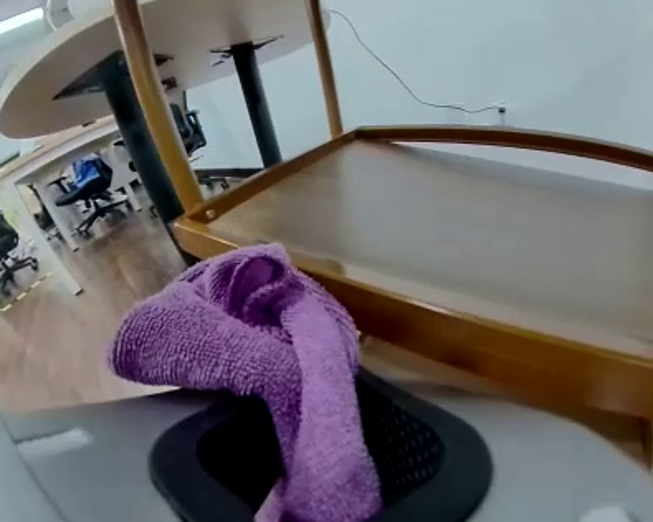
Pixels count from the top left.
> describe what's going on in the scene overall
A gripper with a dark pad has a purple towel on it, right next to a wood-framed shelf unit. Behind that are a round-topped table on black legs, a white desk and some office chairs. The room has a wood-look floor and pale walls.
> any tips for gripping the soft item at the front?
Pinch a bunched fold, keep loose ends from snagging
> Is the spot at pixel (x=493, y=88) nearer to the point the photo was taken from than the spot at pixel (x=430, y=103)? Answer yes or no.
yes
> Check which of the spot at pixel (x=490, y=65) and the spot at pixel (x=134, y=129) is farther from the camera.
the spot at pixel (x=490, y=65)
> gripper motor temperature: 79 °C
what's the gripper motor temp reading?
79 °C
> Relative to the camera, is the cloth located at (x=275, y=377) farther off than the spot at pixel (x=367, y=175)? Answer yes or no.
no
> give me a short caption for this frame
Purple cloth in a gripper beside a wooden cart
